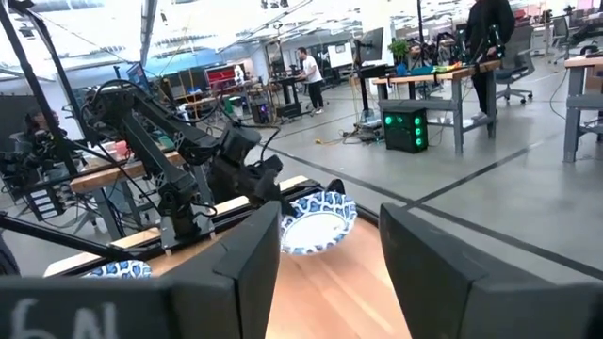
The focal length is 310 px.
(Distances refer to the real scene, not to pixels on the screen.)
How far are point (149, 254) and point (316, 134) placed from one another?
15.633ft

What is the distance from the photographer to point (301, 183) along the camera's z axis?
3.128 feet

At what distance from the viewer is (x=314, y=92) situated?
6.074m

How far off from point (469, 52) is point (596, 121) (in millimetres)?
1376

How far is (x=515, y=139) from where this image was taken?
3.355 meters

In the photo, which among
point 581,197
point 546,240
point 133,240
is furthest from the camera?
point 581,197

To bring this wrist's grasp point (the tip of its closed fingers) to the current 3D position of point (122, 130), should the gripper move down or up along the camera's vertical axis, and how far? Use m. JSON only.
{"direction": "up", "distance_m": 0.102}

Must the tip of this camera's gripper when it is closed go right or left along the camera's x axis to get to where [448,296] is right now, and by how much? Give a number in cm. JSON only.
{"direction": "right", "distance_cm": 2.2}

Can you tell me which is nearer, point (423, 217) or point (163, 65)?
point (423, 217)

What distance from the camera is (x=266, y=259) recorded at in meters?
0.088

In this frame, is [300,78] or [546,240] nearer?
[546,240]

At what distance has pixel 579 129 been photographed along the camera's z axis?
2562mm

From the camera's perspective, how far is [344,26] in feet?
18.651

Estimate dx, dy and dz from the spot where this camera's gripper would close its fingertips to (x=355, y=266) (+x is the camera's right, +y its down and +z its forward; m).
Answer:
(0.090, 0.164, 0.449)

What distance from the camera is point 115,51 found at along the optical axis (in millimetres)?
4845

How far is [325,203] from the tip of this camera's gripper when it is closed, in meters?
0.569

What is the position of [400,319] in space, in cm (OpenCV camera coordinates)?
(14.3, 21.7, 43.2)

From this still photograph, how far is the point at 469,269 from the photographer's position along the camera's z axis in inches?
2.46

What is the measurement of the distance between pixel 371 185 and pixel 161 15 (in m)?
4.538

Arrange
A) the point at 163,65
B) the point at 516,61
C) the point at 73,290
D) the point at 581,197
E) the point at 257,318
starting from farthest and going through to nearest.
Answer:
the point at 163,65 → the point at 516,61 → the point at 581,197 → the point at 257,318 → the point at 73,290

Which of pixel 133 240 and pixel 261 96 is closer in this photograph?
pixel 133 240

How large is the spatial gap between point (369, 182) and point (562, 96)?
143.71 inches

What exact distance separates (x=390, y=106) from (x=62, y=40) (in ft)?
15.991

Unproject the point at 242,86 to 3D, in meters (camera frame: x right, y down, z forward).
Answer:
(-1.123, -1.574, 5.880)

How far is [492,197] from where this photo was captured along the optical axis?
2372 mm

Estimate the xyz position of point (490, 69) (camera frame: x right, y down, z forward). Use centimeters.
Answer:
(206.6, -107.2, 328.6)

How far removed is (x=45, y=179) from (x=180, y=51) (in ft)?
13.500
